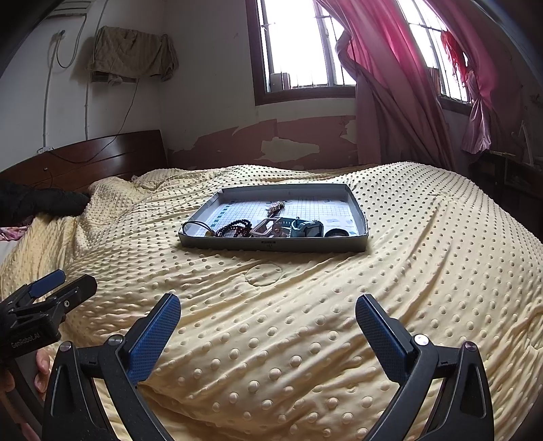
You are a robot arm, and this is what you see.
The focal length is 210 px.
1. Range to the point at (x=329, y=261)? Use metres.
approximately 0.298 m
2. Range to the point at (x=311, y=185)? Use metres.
approximately 0.521 m
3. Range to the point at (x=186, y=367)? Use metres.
approximately 0.169 m
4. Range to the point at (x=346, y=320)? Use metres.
approximately 0.191 m
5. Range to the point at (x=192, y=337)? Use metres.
approximately 0.203 m
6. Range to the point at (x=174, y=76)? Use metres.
approximately 1.204 m
